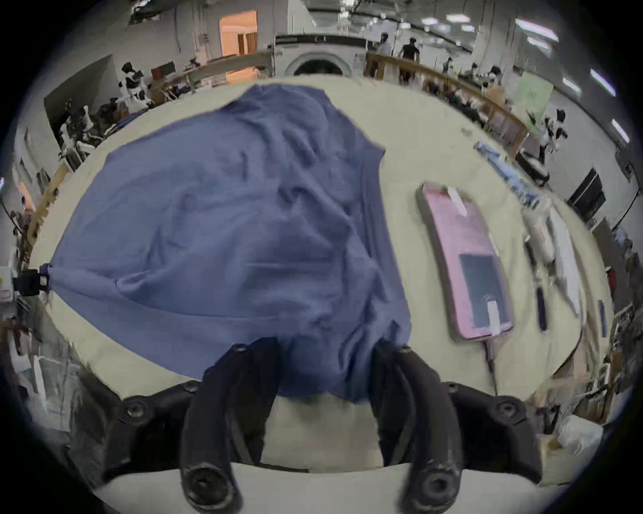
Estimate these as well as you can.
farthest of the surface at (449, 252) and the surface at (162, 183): The surface at (162, 183).
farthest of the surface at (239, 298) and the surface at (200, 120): The surface at (200, 120).
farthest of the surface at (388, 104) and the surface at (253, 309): The surface at (388, 104).
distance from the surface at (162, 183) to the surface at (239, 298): 0.191 meters.
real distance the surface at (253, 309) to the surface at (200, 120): 0.401 meters.
